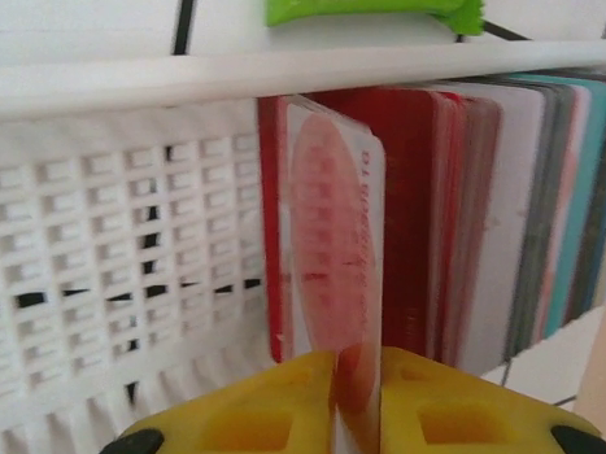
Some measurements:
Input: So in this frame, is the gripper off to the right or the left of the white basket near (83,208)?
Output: right
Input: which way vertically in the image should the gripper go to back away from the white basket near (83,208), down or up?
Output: down
